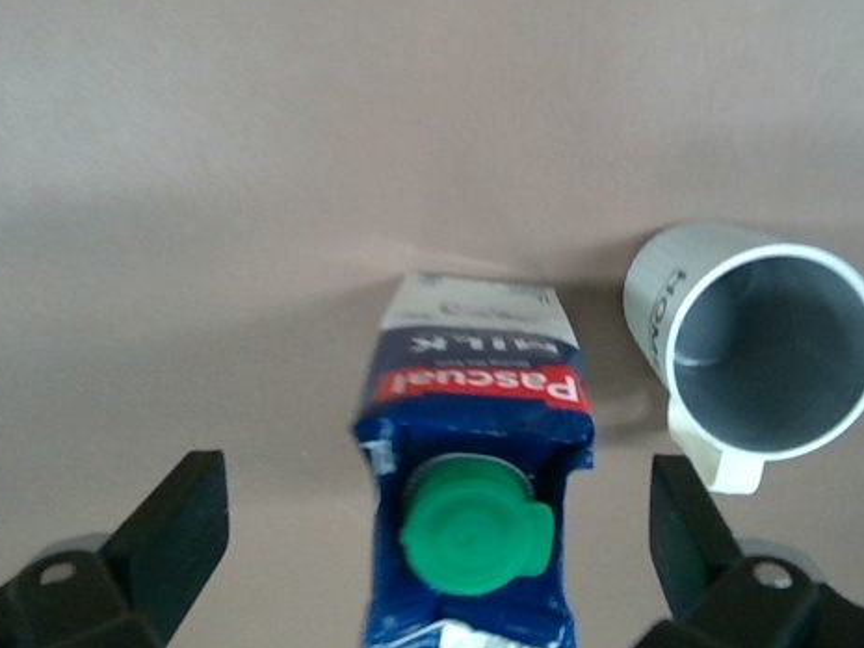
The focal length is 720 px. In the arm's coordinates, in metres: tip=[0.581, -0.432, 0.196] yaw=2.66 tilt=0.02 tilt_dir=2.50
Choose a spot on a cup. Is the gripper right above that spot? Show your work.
Cup: pixel (760, 329)
Where the gripper would land: (438, 492)
Gap right in the image ≈ 0.148 m
Gap up in the image ≈ -0.009 m (measured in the arm's xy plane; from this camera angle, the point appears above the landing spot)
Image right, in the arm's axes = (cos(yaw), sin(yaw)) = (cos(2.66), sin(2.66)) = (-0.886, 0.463)
Image up, in the arm's axes = (-sin(yaw), cos(yaw)) = (-0.463, -0.886)
Move = gap right × image right + gap up × image up = 0.148 × (-0.886, 0.463) + (-0.009) × (-0.463, -0.886) = (-0.127, 0.076) m
New position = tip + move = (0.581, -0.432) + (-0.127, 0.076) = (0.454, -0.356) m
Length of the move = √((-0.127)² + 0.076²) = 0.148 m
Lined up (within 0.02 m)? 0.148 ≥ 0.02, so no
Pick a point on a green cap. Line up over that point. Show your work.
Green cap: pixel (474, 533)
Where the gripper would land: (438, 492)
Gap right in the image ≈ 0.008 m
Gap up in the image ≈ -0.009 m
Image right, in the arm's axes = (cos(yaw), sin(yaw)) = (cos(2.66), sin(2.66)) = (-0.886, 0.463)
Image up, in the arm's axes = (-sin(yaw), cos(yaw)) = (-0.463, -0.886)
Move = gap right × image right + gap up × image up = 0.008 × (-0.886, 0.463) + (-0.009) × (-0.463, -0.886) = (-0.003, 0.012) m
New position = tip + move = (0.581, -0.432) + (-0.003, 0.012) = (0.578, -0.420) m
Length of the move = √((-0.003)² + 0.012²) = 0.012 m
Lined up to begin with (within 0.02 m)? 0.012 < 0.02, so yes
